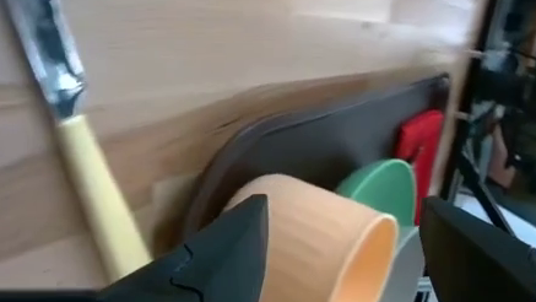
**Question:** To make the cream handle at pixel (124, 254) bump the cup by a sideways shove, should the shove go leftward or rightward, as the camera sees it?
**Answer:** rightward

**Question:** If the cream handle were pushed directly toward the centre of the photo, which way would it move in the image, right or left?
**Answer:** right

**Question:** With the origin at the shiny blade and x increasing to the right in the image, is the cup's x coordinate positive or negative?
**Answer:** positive

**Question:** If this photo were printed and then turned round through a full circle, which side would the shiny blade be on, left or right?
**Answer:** left

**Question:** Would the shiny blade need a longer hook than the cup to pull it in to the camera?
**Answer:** no

